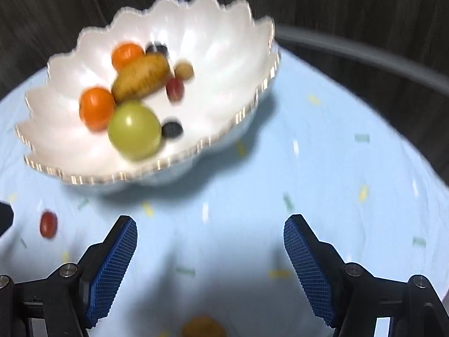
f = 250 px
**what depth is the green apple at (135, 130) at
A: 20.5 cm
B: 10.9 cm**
A

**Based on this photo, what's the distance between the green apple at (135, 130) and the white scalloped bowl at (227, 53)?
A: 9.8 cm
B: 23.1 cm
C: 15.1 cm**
C

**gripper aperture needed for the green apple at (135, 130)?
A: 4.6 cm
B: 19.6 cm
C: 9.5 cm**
A

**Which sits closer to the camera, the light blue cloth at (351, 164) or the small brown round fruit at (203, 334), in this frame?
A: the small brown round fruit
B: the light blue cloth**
A

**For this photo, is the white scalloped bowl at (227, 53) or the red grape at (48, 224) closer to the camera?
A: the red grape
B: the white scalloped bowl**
A

